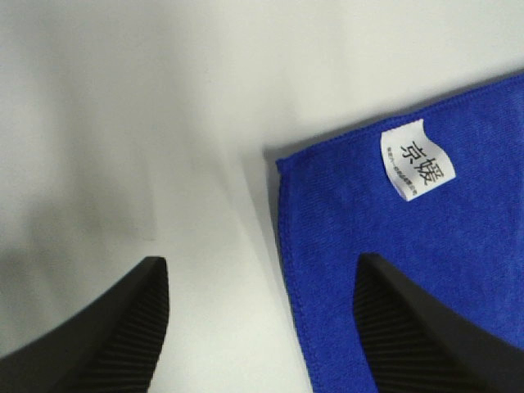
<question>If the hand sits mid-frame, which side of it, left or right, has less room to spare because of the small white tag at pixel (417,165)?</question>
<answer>Right</answer>
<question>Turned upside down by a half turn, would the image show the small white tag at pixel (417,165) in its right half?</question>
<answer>No</answer>
